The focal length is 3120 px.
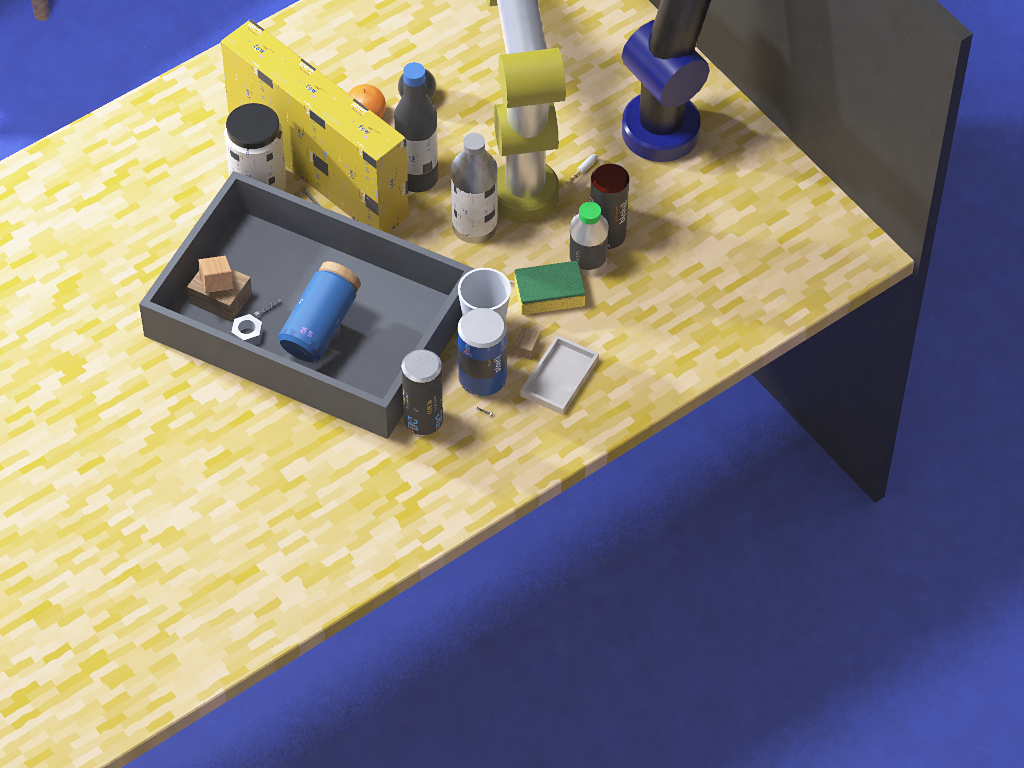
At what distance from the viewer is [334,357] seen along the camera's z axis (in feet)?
14.06

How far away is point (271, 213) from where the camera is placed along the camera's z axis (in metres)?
4.40

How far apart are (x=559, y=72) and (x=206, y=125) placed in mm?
633

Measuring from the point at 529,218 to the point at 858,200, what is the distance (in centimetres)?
46.9

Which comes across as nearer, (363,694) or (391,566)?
(391,566)

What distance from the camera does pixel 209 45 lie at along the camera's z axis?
5.42 metres

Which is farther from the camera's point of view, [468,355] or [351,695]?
[351,695]

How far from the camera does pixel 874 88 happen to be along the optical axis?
423.7 cm

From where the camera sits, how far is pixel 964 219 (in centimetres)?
521.2

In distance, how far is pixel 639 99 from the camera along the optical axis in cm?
450.9

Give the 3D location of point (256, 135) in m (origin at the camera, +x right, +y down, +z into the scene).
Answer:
(-0.355, -0.345, 4.331)

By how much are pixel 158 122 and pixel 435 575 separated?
0.83m

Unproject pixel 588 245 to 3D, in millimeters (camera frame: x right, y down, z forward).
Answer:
(106, -191, 4312)

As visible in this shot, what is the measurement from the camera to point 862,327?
4.62 m

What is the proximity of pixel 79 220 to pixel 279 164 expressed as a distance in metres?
0.30

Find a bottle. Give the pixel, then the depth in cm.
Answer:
(418, 129), 434.0 cm

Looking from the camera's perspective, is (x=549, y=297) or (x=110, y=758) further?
(x=549, y=297)

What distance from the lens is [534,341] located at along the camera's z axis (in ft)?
14.04
